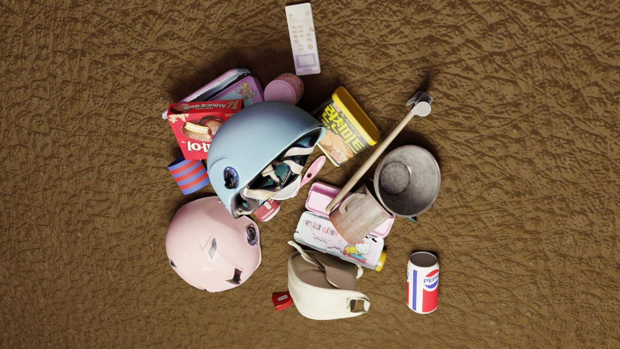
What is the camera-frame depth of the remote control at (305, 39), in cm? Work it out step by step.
Edge pixels: (297, 4), (308, 74)
Real size across the line of sight ≈ 14.2 cm
Apparent size = √((308 − 297)² + (74 − 4)²) = 71 px
Focal length ≈ 440 px
Depth = focal length × real size / apparent size = 440 × 14.2 / 71 = 88.0 cm
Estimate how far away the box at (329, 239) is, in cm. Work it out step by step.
Edge pixels: (297, 222), (386, 254)
Real size across the line of sight ≈ 21.6 cm
Apparent size = √((386 − 297)² + (254 − 222)²) = 95 px
Depth = focal length × real size / apparent size = 440 × 21.6 / 95 = 100.0 cm
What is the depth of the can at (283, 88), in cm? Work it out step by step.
Edge pixels: (264, 89), (304, 89)
Real size across the line of sight ≈ 8.2 cm
Apparent size = 304 − 264 = 40 px
Depth = focal length × real size / apparent size = 440 × 8.2 / 40 = 90.2 cm
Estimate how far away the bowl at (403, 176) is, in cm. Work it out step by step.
Edge pixels: (407, 145), (407, 217)
Real size across the line of sight ≈ 14.9 cm
Apparent size = 217 − 145 = 72 px
Depth = focal length × real size / apparent size = 440 × 14.9 / 72 = 91.1 cm
